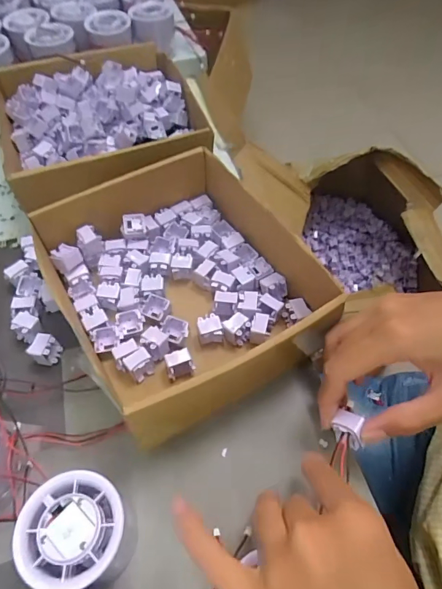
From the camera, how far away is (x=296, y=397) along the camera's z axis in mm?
319

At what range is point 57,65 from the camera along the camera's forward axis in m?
0.470

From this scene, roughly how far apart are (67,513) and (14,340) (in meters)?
0.168

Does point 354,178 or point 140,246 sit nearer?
point 140,246

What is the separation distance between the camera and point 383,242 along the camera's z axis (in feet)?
3.378

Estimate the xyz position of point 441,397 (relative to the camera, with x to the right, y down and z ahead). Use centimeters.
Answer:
(12.9, 6.0, 23.8)

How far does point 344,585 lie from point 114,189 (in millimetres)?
326

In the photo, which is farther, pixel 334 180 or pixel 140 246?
pixel 334 180

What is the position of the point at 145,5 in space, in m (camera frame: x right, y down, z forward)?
(-0.098, -0.379, 0.533)

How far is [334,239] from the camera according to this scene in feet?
3.423

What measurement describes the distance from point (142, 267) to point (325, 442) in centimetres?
21.0

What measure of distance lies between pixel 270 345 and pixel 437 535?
23.4 cm

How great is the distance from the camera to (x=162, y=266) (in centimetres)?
36.7

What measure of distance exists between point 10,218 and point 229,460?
33.4 cm

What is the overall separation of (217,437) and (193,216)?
209mm

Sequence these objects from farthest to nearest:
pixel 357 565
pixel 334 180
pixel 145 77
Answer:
pixel 334 180 → pixel 145 77 → pixel 357 565

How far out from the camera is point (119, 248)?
37.6cm

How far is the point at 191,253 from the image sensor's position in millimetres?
371

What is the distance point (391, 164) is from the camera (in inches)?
32.62

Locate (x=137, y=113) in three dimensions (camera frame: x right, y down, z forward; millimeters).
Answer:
(-92, -200, 450)

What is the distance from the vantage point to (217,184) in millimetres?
388

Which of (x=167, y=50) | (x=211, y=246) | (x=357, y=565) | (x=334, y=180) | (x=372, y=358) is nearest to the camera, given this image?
(x=357, y=565)

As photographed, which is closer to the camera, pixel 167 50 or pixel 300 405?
pixel 300 405
